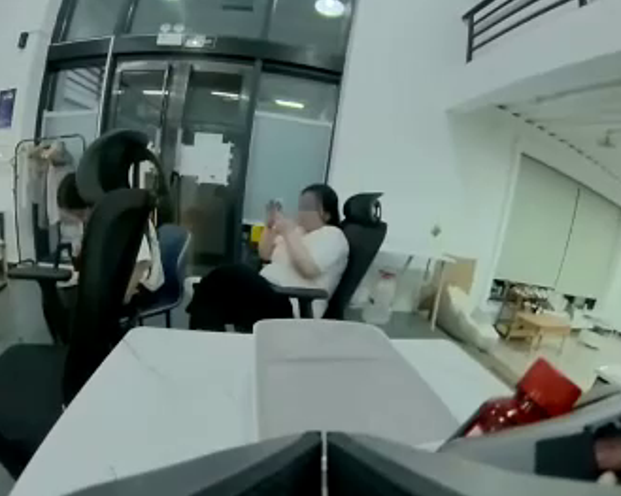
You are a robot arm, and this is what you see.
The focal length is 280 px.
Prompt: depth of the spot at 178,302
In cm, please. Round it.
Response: ~139 centimetres

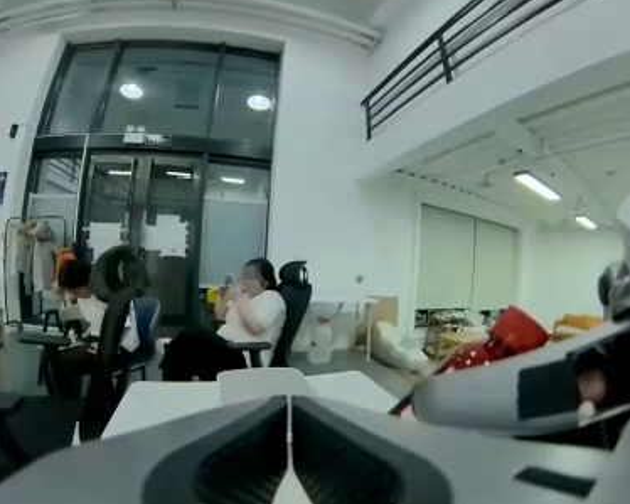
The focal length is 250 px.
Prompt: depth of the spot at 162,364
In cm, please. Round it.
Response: ~118 centimetres

